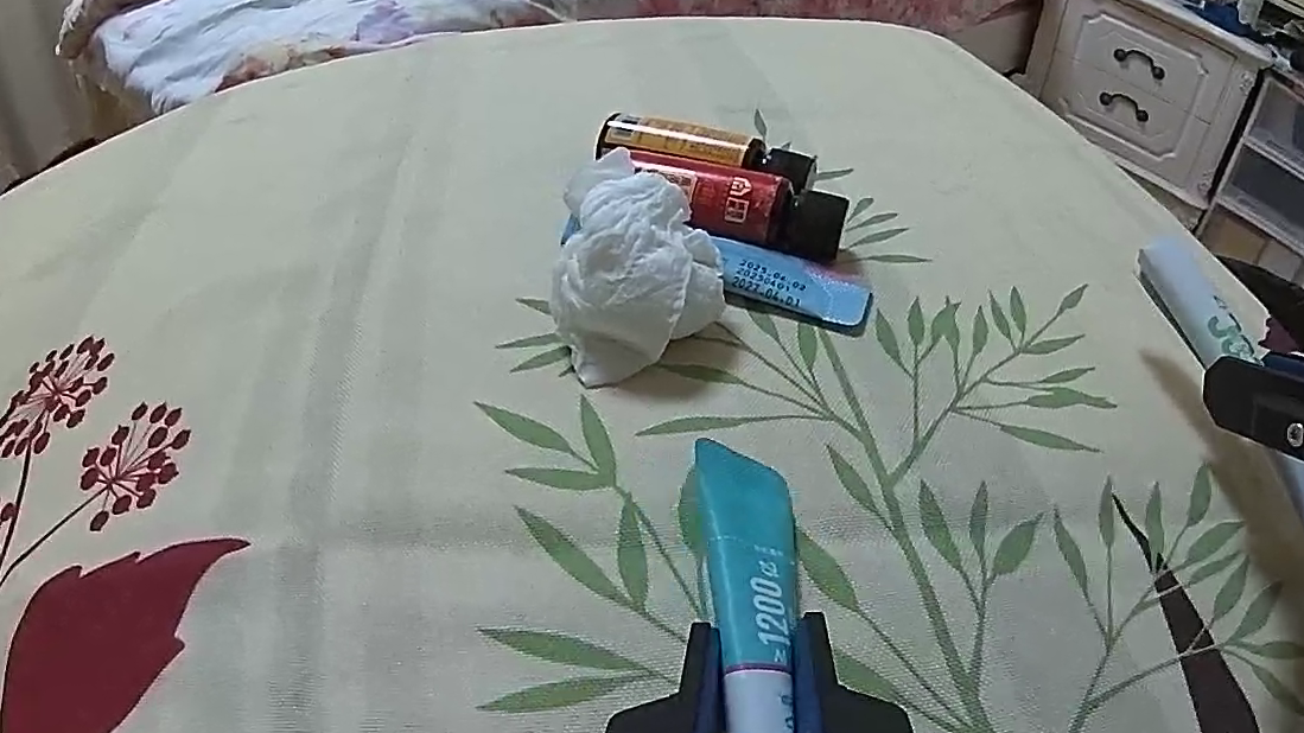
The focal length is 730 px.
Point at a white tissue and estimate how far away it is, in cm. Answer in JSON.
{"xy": [636, 281], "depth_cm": 15.8}
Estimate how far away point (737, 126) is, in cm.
26.8
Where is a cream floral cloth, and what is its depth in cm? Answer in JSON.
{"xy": [221, 522], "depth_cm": 13.4}
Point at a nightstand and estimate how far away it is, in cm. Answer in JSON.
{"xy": [1157, 83], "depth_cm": 128.0}
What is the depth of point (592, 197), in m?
0.158
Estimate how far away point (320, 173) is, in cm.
23.2
